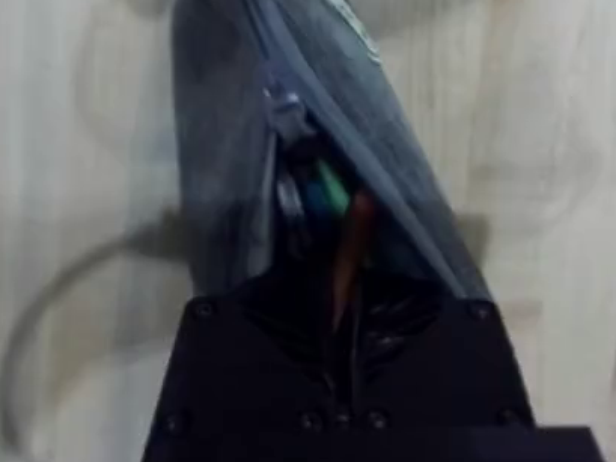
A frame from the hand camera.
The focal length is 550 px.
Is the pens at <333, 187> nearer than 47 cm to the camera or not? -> yes
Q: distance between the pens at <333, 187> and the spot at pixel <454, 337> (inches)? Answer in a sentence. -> As the crow flies, the pens at <333, 187> to the spot at pixel <454, 337> is 2.7 in.
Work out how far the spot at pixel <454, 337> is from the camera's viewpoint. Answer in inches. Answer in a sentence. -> The spot at pixel <454, 337> lies at roughly 6.0 in from the camera.
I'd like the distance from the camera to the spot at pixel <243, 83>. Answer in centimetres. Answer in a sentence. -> In this image, the depth of the spot at pixel <243, 83> is roughly 19.8 cm.
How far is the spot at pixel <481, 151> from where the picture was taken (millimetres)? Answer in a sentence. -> The spot at pixel <481, 151> has a depth from the camera of 264 mm.
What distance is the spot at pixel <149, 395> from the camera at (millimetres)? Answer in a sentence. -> Relative to the camera, the spot at pixel <149, 395> sits at a depth of 267 mm.
